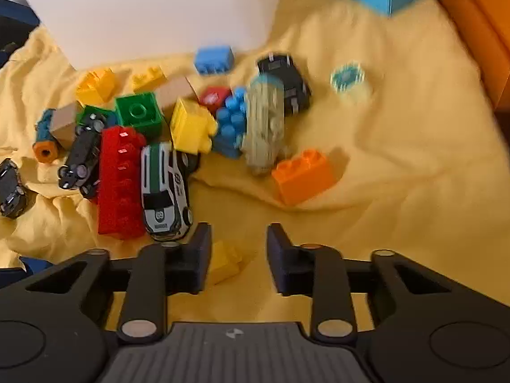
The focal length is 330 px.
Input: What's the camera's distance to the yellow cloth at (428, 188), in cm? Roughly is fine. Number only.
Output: 17
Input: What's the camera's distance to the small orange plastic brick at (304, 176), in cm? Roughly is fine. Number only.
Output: 19
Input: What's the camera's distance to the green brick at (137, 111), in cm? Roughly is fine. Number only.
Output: 25
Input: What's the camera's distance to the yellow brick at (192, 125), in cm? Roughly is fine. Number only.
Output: 20
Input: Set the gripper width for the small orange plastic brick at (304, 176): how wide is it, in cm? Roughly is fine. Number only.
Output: 3
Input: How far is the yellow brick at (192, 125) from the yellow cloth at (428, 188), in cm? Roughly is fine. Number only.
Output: 15
